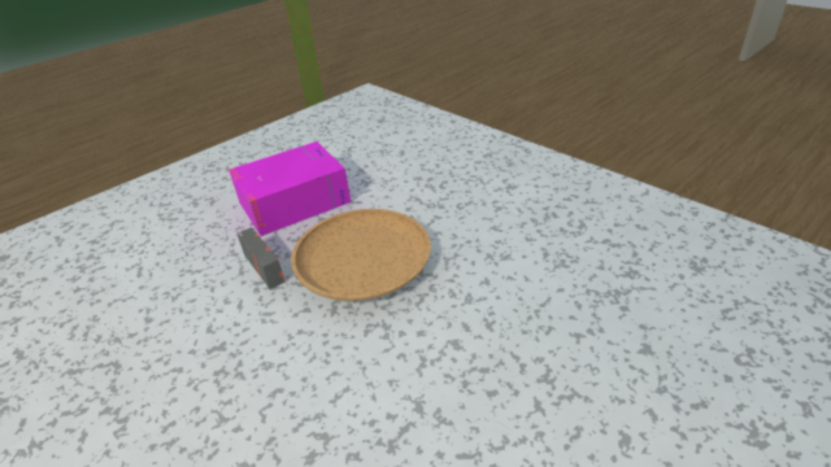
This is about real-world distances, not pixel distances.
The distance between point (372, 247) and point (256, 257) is 116 millimeters.
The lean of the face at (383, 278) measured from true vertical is 90°.
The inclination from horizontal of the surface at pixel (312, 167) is 0°.
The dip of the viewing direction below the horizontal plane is 37°.
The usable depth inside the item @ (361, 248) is 13 millimeters.
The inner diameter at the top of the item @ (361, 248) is 132 millimeters.
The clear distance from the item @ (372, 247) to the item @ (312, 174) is 35 millimeters.
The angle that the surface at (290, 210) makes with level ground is 90°.
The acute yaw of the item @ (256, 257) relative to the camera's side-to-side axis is 54°.
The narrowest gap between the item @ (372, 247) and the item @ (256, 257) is 10 millimeters.
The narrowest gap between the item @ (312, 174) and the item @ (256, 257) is 22 millimeters.
